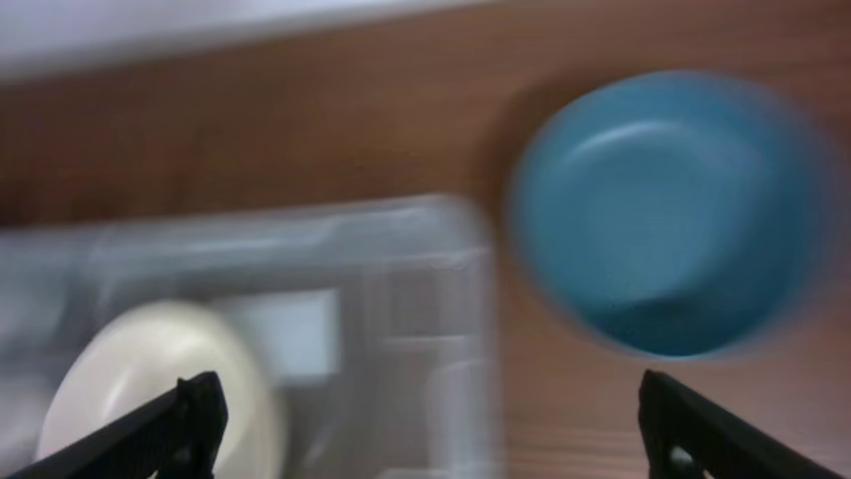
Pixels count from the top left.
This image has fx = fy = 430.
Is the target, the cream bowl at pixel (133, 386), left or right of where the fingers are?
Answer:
Left.
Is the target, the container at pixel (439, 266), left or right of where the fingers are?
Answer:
Right.
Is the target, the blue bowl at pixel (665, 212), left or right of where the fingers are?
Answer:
Right.
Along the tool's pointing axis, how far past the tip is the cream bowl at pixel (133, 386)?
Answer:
Roughly 22 centimetres.
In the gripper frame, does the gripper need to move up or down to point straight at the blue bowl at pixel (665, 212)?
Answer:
Down.
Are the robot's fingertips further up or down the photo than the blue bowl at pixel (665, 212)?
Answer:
In the photo, the robot's fingertips appear further down.
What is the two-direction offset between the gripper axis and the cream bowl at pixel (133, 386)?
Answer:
26 centimetres to the left and 21 centimetres down.
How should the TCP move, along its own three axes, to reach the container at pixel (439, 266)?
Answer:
1 centimetre to the right, 10 centimetres down and 25 centimetres forward.
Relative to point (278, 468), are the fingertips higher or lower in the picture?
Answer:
The fingertips are higher in the picture.
